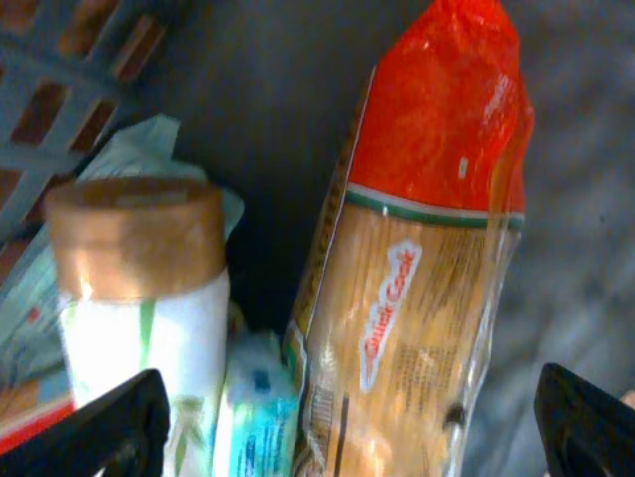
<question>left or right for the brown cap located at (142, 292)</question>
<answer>left</answer>
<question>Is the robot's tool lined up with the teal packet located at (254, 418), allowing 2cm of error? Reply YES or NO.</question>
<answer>NO.</answer>
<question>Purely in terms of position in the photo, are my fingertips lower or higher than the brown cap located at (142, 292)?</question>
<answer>Lower.</answer>
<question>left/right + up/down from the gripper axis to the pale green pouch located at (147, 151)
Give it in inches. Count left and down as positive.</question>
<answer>(3.4, -1.0)</answer>
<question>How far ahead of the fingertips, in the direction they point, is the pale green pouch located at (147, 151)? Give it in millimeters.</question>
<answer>107</answer>
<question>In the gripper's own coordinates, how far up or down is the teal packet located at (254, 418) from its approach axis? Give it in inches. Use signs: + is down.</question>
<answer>1.4</answer>
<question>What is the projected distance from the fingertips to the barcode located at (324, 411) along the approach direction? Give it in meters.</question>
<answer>0.029</answer>
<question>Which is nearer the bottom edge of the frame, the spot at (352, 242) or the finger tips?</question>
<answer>The finger tips.</answer>
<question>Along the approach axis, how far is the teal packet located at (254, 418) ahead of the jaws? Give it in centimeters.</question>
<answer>2.3</answer>
